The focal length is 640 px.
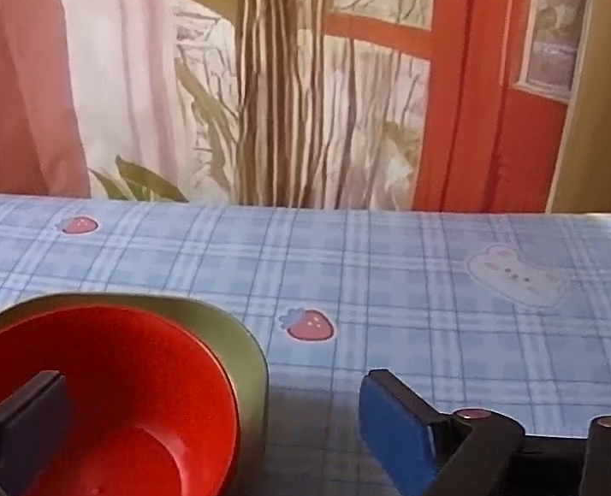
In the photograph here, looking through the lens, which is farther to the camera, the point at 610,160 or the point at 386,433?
the point at 610,160

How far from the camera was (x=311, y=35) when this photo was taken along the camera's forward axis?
1.453 feet

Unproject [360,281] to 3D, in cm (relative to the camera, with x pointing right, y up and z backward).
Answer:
(3.3, -2.0, -38.6)

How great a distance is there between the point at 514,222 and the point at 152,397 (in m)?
0.300

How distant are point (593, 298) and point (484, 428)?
32.3 centimetres

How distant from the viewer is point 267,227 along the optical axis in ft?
1.430

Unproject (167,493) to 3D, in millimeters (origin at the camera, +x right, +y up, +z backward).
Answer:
(-52, -96, -233)

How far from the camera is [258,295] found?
37.3 cm

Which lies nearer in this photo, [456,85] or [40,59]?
[456,85]

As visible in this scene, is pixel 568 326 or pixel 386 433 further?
pixel 568 326

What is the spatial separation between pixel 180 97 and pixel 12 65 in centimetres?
15.7

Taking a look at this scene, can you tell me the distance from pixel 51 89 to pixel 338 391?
366 mm

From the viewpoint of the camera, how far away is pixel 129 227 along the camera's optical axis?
43.0 cm

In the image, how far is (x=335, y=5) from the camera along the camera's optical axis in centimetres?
42.6

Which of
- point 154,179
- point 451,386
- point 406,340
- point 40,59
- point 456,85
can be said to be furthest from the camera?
point 154,179

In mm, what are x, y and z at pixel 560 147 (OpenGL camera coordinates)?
(192, 73, -448)

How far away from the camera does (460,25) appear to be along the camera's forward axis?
1.368ft

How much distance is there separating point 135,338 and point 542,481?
0.190m

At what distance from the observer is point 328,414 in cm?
30.6

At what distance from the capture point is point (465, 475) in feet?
0.257

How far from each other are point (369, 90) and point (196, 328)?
0.246m

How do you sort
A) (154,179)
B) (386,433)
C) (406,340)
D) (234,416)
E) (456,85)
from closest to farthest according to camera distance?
(386,433), (234,416), (406,340), (456,85), (154,179)

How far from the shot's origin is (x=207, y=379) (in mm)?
228
